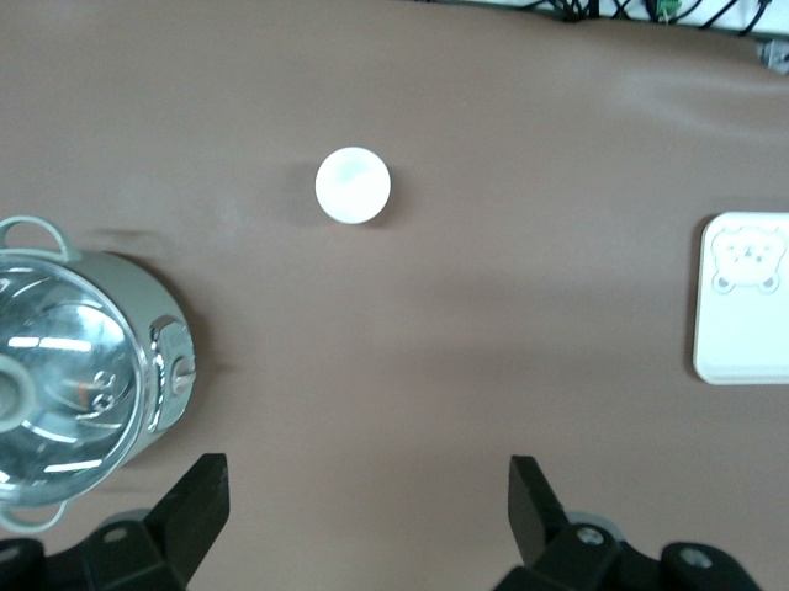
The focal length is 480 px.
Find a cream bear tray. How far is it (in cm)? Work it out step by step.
Pixel: (740, 321)
Edge pixels: (740, 212), (740, 384)
Size in pixels = 384 - 212 = 172 px
True size ≈ 22.5 cm
Depth = focal length × true size / size in pixels = 480 × 22.5 / 172 = 62.8 cm
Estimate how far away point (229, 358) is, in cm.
58.5
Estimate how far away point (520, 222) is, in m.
0.594
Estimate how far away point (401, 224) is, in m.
0.584
